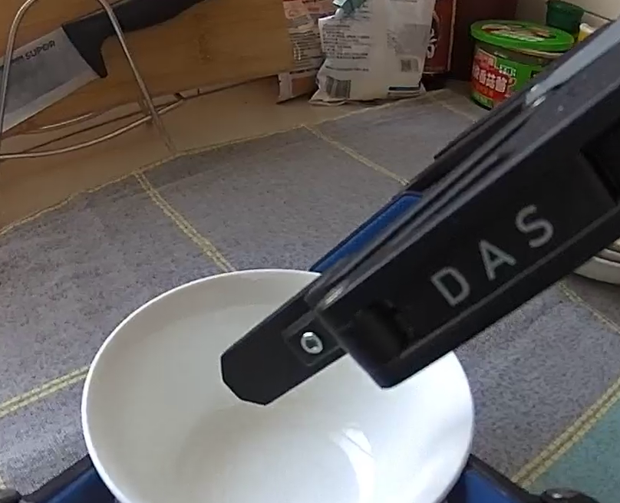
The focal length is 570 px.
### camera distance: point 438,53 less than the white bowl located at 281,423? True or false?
False.

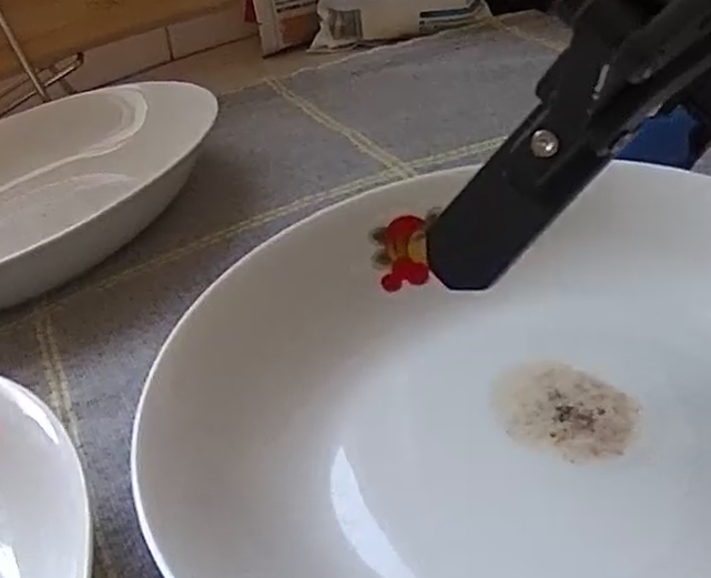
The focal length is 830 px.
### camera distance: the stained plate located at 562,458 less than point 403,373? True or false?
True.

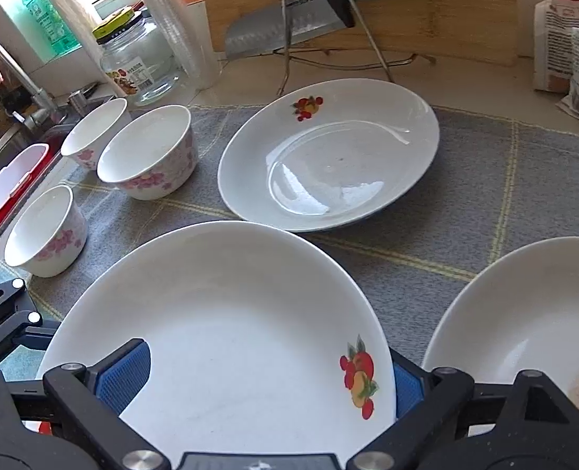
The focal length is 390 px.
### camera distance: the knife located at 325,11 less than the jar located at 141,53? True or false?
True.

